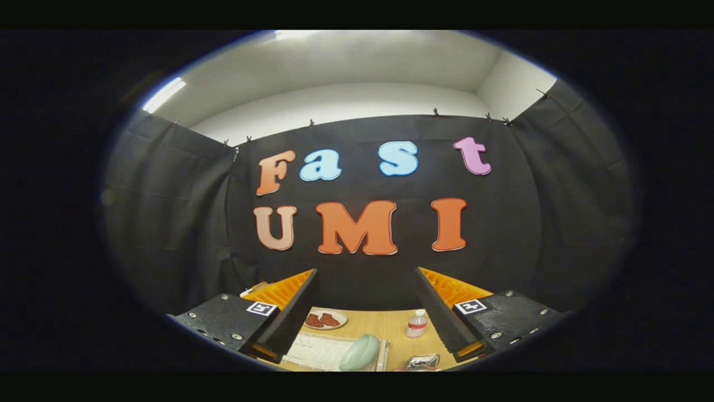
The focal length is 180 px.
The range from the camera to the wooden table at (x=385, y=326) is 59.4 centimeters.
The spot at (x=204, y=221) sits 76.6 centimeters from the camera.
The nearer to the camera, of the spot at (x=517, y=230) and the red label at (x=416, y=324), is the red label at (x=416, y=324).
